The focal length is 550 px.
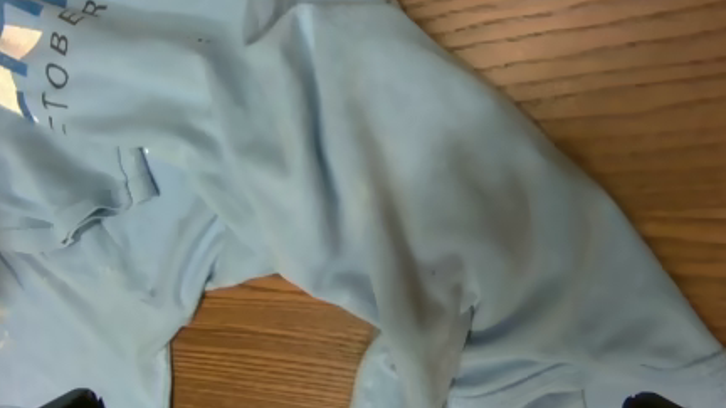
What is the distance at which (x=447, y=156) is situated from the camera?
0.851ft

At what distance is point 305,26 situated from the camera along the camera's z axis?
246 mm

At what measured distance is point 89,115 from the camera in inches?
12.68

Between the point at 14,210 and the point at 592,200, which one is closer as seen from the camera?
the point at 592,200

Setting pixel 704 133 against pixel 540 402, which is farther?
pixel 540 402

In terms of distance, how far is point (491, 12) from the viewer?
258mm

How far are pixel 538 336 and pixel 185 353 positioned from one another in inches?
8.60

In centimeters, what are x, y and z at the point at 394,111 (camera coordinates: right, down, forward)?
(1.4, -4.2, 24.9)

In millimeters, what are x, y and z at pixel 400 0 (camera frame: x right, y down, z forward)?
(19, -99, 270)

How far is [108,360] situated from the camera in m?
0.365

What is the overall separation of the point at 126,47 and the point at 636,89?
259 mm

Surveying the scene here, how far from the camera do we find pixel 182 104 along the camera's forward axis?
0.975 feet

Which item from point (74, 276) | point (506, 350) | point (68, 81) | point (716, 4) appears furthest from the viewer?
point (74, 276)

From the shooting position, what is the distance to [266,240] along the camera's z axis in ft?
0.898

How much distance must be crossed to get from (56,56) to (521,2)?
0.822ft

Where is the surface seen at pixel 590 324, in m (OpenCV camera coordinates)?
(0.114, 0.061, 0.271)

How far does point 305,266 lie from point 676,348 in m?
0.184

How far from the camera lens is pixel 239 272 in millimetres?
319

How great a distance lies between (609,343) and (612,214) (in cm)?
6.6

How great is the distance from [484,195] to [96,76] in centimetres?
22.2

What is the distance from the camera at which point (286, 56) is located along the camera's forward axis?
24.8cm

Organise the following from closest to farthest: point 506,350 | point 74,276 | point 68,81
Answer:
point 506,350, point 68,81, point 74,276

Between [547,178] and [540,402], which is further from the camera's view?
[540,402]
